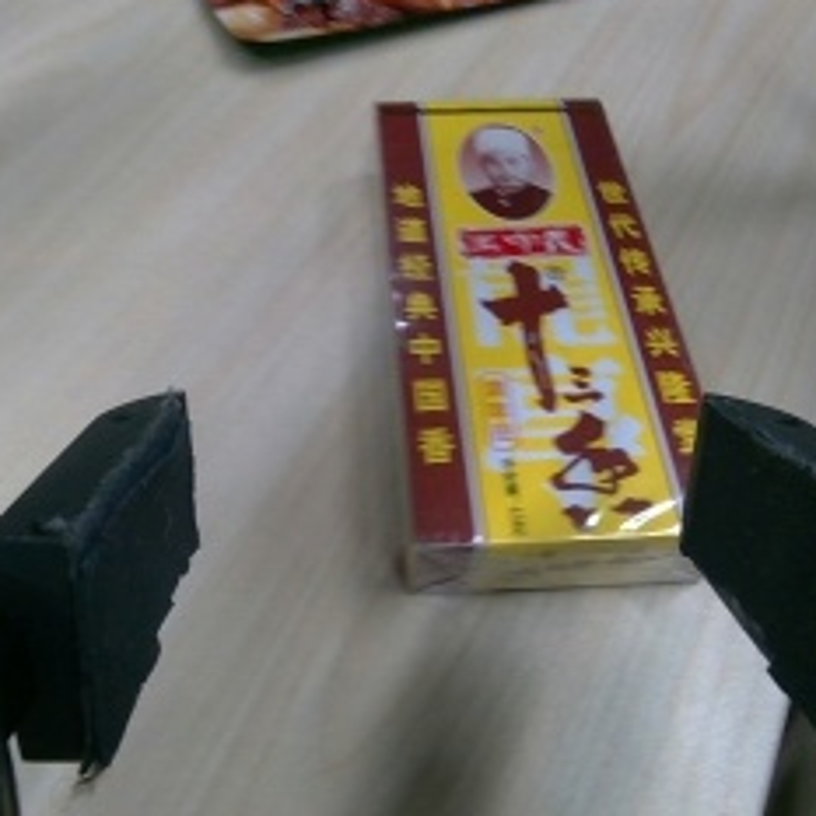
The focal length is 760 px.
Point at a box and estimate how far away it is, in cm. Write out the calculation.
Position in the image: (548, 372)
Edge pixels: (399, 350), (682, 333)
Span in pixels = √((682 - 399)² + (350 - 333)²) = 284 px
Real span ≈ 5.7 cm
Distance = focal length × real span / span in pixels = 760 × 5.7 / 284 = 15.3 cm
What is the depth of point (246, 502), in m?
0.156
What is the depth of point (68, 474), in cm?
7.6
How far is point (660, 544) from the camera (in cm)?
13.1
